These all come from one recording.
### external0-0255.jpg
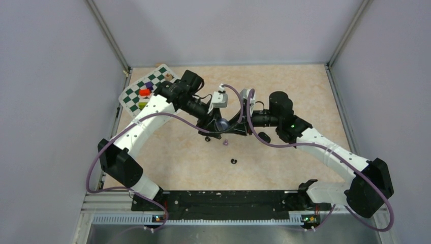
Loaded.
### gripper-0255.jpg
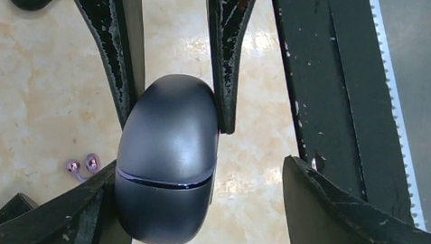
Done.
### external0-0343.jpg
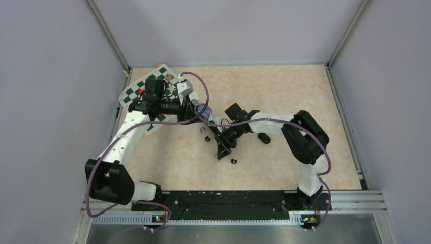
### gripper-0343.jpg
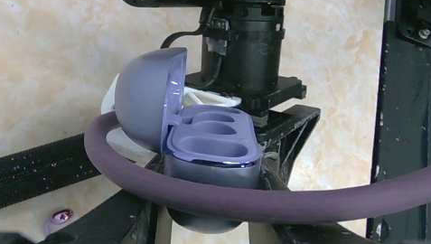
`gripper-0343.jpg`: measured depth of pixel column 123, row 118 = 108 mm
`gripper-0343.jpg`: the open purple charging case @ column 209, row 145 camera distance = 103 mm
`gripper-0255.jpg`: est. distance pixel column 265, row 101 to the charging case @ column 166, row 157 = 321 mm
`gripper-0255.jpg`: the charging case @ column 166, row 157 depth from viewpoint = 101 mm
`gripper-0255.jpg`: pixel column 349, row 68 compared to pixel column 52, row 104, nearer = Pixel column 52, row 104
